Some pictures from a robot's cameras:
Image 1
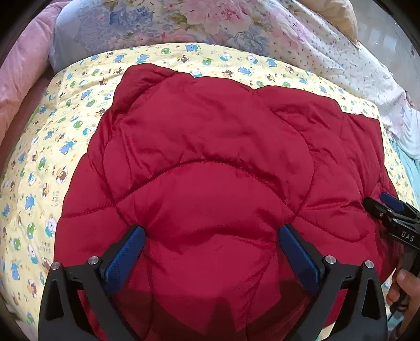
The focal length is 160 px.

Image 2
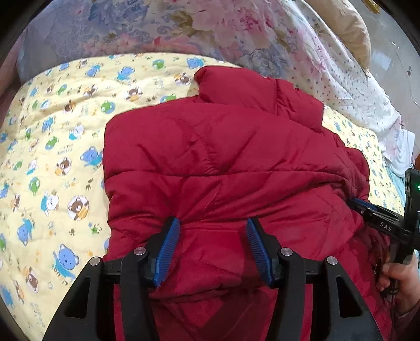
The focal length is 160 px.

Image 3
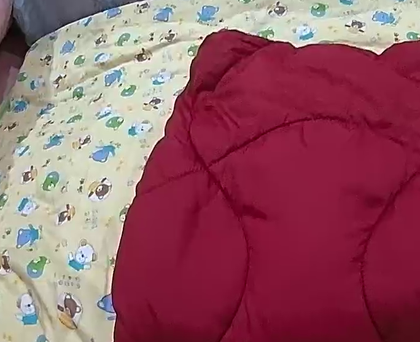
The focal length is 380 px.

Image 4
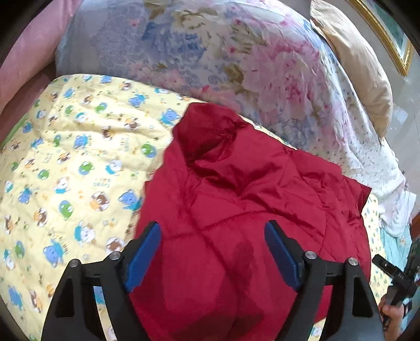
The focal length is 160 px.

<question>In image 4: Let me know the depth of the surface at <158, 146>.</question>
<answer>Around 12.1 in.</answer>
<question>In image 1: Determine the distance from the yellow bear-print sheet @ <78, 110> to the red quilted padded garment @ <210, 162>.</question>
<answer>It's about 16.5 in.</answer>
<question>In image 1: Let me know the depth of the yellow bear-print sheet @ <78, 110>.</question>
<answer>It's 11.8 in away.</answer>
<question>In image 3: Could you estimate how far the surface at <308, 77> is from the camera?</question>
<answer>12.5 in.</answer>
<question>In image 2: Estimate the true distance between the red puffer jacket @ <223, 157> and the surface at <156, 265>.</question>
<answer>Estimated: 3.5 in.</answer>
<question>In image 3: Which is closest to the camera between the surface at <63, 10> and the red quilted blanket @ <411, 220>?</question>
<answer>The red quilted blanket @ <411, 220>, I think.</answer>
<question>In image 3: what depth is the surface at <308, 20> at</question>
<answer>Depth: 23.8 in.</answer>
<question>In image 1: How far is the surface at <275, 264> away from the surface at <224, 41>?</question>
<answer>They're about 22.8 in apart.</answer>
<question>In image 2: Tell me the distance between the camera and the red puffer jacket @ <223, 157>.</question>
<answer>5.0 in.</answer>
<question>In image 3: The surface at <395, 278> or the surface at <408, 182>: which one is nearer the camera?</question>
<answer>The surface at <395, 278> is closer to the camera.</answer>
